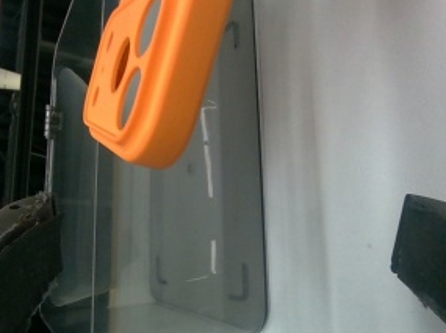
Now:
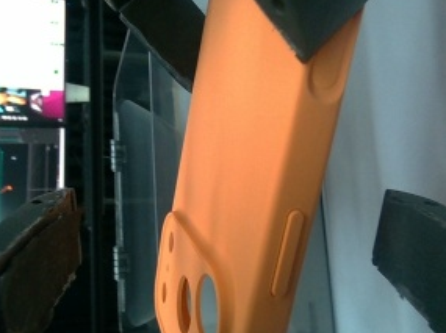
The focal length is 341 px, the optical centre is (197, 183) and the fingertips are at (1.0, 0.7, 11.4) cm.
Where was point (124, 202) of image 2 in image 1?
[55, 170]
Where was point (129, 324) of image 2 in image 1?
[49, 304]
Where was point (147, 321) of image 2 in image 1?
[69, 303]
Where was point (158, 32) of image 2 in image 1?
out of view
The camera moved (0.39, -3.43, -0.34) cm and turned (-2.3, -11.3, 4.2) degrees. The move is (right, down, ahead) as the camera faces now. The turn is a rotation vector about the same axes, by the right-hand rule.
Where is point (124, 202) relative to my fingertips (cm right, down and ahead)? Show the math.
In image 1: (55, 170)
Lens distortion: small
With the camera's turn undone = (55, 170) rotated by (2.3, 11.3, -4.2) degrees = (128, 165)
Disparity in y = 165 - 202 = -37 px
Pixels from centre = 165 - 183 = -18 px
Depth = (focal length × move down - pixels from centre × move ahead) / disparity = (341 × (-3.43) - (-18) × (-0.34)) / (-37) = (-1169.63 - 6.12) / (-37) = -1175.75 / (-37) = 31.8 cm
Right of the camera = (x - centre x) × depth / focal length = (124 - 197) × 31.8 / 341 = -6.8 cm
Down from the camera = (y - centre y) × depth / focal length = (202 - 183) × 31.8 / 341 = 1.8 cm
Offset = (right, down, depth) - fingertips = (-6.8, 1.8, 31.8) - (1.0, 0.7, 11.4) = (-7.8, 1.1, 20.4) cm
If I closed now, would that point be between the fingertips? no
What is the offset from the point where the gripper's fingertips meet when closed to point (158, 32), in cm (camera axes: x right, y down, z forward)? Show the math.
In image 1: out of view, so can't triangulate
Depth by eye ≈ 11.3 cm
Right of the camera = (x - centre x) × depth / focal length = (158 - 197) × 11.3 / 341 = -1.3 cm
Down from the camera = (y - centre y) × depth / focal length = (32 - 183) × 11.3 / 341 = -5.0 cm
Offset = (right, down, depth) - fingertips = (-1.3, -5.0, 11.3) - (1.0, 0.7, 11.4) = (-2.3, -5.7, -0.1) cm
If I closed now, would that point be between the fingertips? no
